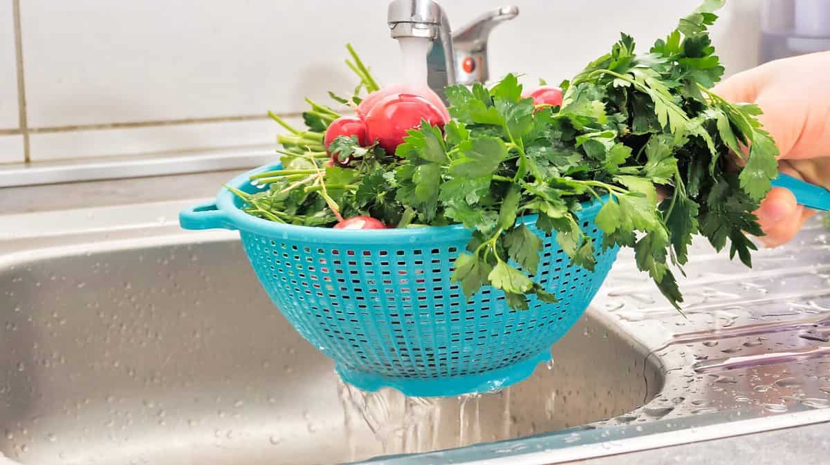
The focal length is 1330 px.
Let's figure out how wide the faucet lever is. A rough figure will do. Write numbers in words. three centimetres
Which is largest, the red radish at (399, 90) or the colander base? the colander base
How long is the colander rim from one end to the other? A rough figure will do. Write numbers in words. nineteen centimetres
